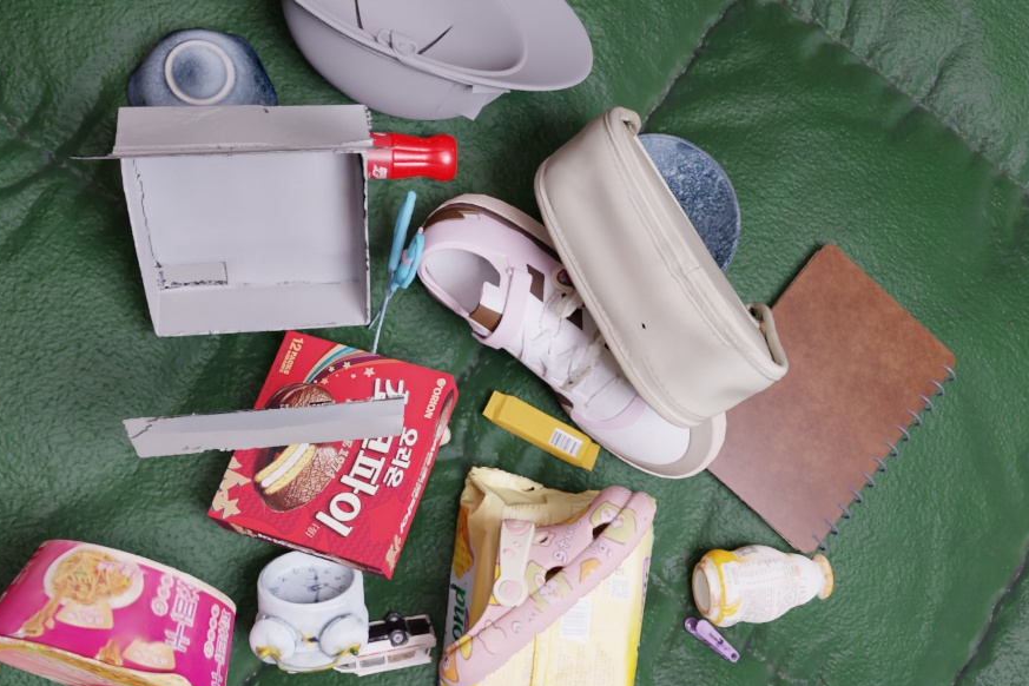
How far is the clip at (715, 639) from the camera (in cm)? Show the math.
Edges: (686, 618), (739, 658)
Real size ≈ 5.5 cm
Size in pixels = √((739 - 686)² + (658 - 618)²) = 66 px
Focal length ≈ 1080 px
Distance from the camera = focal length · real size / size in pixels = 1080 · 5.5 / 66 = 90.0 cm
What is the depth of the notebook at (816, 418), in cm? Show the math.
Edges: (894, 299), (741, 500)
Real size ≈ 21.8 cm
Size in pixels = √((894 - 741)² + (500 - 299)²) = 253 px
Distance from the camera = focal length · real size / size in pixels = 1080 · 21.8 / 253 = 93.1 cm
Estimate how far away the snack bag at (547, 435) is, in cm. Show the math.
Edges: (487, 401), (596, 459)
Real size ≈ 10.0 cm
Size in pixels = √((596 - 487)² + (459 - 401)²) = 123 px
Distance from the camera = focal length · real size / size in pixels = 1080 · 10.0 / 123 = 87.8 cm
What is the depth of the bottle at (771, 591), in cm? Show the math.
Edges: (692, 591), (832, 575)
Real size ≈ 11.5 cm
Size in pixels = √((832 - 692)² + (591 - 575)²) = 141 px
Distance from the camera = focal length · real size / size in pixels = 1080 · 11.5 / 141 = 88.1 cm
